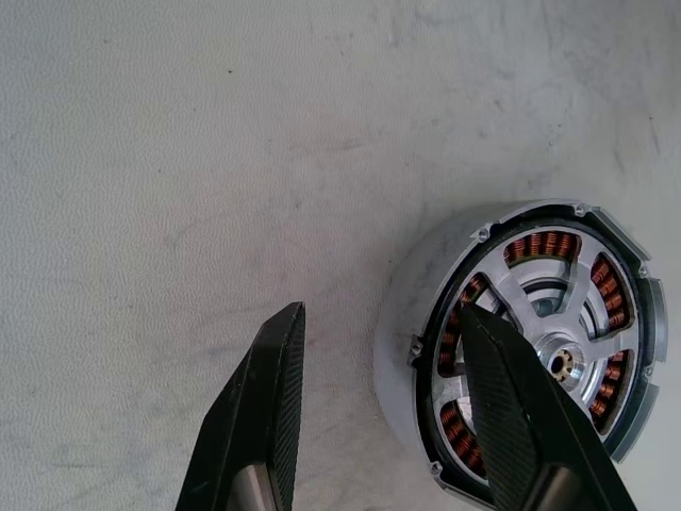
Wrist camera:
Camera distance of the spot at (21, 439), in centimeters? 9.6
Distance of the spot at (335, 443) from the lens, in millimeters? 125
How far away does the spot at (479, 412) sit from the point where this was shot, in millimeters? 86
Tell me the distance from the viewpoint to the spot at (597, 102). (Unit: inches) 6.3
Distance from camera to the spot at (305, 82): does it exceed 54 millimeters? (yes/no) Yes
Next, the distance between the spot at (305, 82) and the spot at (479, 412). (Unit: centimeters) 9.5
